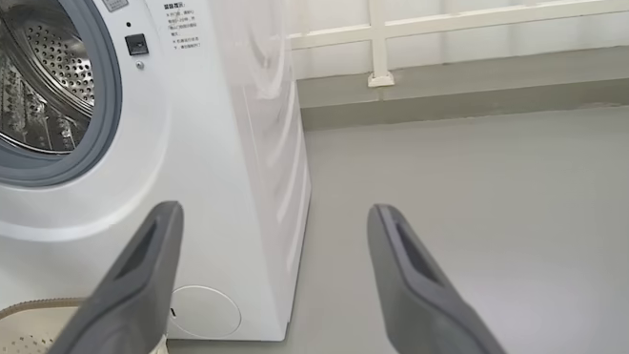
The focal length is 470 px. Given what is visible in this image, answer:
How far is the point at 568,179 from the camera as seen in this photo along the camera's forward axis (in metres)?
0.961

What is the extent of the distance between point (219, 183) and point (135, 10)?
0.679ft

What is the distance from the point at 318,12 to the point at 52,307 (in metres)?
0.988

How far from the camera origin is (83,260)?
62.2cm

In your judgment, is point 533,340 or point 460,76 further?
point 460,76

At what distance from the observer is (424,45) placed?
1.371 metres

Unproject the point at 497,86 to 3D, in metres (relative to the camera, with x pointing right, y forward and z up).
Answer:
(0.448, 1.222, 0.227)

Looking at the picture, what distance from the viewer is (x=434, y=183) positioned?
100.6 centimetres

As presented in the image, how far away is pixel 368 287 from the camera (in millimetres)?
778

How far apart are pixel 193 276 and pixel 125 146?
7.56 inches

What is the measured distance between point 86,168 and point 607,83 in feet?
3.797

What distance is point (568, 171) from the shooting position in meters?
0.984

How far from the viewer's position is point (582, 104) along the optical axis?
120.0 centimetres

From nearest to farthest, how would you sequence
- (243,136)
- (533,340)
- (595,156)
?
(243,136) → (533,340) → (595,156)

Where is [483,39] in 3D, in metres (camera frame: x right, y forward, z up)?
(0.462, 1.343, 0.381)

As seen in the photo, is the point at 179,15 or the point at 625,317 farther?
the point at 625,317

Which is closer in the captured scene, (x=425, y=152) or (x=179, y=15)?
(x=179, y=15)

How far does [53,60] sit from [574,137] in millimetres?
1060

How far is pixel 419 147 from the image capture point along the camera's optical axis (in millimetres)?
1146

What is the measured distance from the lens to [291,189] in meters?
0.764

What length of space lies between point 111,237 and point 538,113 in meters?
1.051

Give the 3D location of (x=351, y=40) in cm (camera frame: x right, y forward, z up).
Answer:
(9.7, 128.9, 37.2)

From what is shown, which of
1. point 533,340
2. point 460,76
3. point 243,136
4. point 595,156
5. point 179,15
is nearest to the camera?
point 179,15
